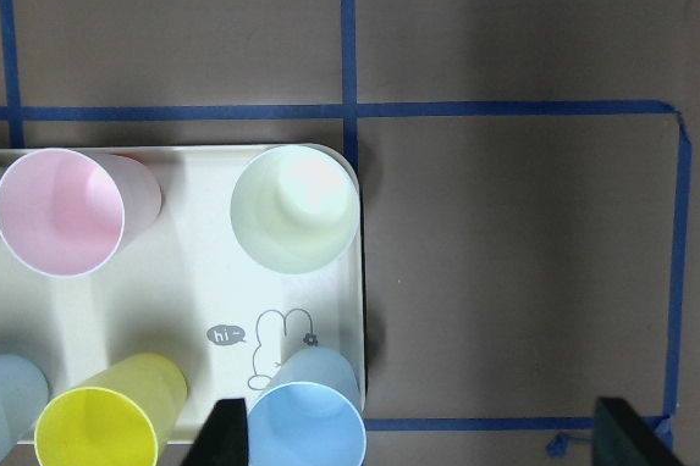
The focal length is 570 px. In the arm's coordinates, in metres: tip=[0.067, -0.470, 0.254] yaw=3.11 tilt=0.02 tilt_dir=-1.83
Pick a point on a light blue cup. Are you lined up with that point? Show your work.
Light blue cup: pixel (308, 448)
Going straight down, the gripper lands at: (400, 250)
Error right in the picture ≈ -0.067 m
Error up in the picture ≈ -0.128 m
Picture right, in the arm's axes = (cos(yaw), sin(yaw)) = (cos(3.11), sin(3.11)) = (-1.000, 0.032)
Picture up, in the arm's axes = (-sin(yaw), cos(yaw)) = (-0.032, -1.000)
Move = error right × picture right + error up × picture up = -0.067 × (-1.000, 0.032) + (-0.128) × (-0.032, -1.000) = (0.071, 0.126) m
Target = tip + move = (0.067, -0.470) + (0.071, 0.126) = (0.138, -0.344) m
Distance to move = √(0.071² + 0.126²) = 0.145 m
Lined up (within 0.02 m)? 0.145 ≥ 0.02, so no
